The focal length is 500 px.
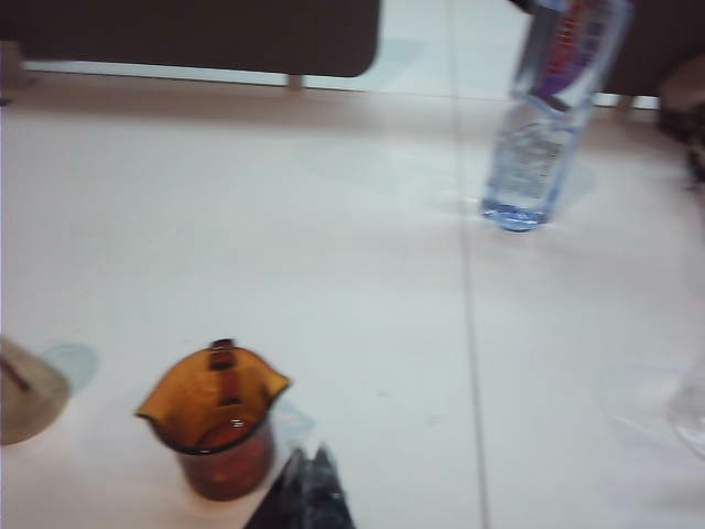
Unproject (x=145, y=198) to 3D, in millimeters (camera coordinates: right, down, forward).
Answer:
(-194, -58, 457)

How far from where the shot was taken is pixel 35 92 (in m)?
0.61

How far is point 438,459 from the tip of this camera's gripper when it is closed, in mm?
210

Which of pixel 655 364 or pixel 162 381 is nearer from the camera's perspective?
pixel 162 381

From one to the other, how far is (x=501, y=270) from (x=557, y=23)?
0.18 m

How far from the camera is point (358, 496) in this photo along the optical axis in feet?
0.88

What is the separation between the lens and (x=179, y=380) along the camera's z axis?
254 millimetres

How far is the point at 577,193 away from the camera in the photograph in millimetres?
481

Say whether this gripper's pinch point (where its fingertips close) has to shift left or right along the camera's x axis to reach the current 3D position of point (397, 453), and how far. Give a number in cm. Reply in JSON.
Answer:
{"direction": "right", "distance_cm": 3.1}

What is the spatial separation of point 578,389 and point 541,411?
33 millimetres

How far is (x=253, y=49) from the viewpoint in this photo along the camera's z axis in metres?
0.59

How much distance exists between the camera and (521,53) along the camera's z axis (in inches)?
14.07

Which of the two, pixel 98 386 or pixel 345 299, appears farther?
pixel 345 299

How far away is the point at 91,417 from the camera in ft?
0.98

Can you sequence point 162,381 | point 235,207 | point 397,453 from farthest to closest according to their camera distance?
point 235,207 > point 397,453 > point 162,381

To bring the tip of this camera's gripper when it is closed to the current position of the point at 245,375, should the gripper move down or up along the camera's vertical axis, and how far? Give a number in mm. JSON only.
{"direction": "down", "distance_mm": 24}

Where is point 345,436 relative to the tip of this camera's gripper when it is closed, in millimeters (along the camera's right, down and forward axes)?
(1, 65, 198)

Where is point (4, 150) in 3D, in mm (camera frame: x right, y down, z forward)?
(-362, -115, 512)

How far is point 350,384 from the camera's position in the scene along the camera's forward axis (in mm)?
320

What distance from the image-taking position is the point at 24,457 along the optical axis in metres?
0.28

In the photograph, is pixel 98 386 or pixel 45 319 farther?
pixel 45 319

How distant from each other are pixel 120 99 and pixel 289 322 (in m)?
0.41

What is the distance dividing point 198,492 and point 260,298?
0.468 feet

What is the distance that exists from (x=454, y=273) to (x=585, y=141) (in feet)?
0.90

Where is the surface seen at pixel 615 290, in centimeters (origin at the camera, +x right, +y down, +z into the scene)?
(19.7, 2.1, 38.7)

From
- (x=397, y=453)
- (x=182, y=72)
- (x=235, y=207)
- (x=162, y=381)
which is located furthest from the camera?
(x=182, y=72)

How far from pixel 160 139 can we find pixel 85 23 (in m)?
0.19
